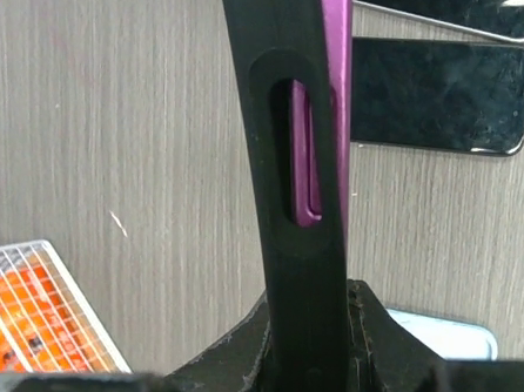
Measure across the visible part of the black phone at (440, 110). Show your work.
Real span ≈ 7.0 cm
Endpoints: (438, 149), (444, 42)
Apparent span = √((444 - 438)² + (149 - 42)²) = 107 px
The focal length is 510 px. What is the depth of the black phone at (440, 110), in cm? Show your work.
Distance from the camera = focal length · real span / apparent span = 510 · 7.0 / 107 = 33.4 cm
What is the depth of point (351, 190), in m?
0.368
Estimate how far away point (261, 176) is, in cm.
6.5
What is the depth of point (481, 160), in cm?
34.1
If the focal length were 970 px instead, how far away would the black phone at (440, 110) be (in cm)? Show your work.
Distance from the camera = focal length · real span / apparent span = 970 · 7.0 / 107 = 63.5 cm
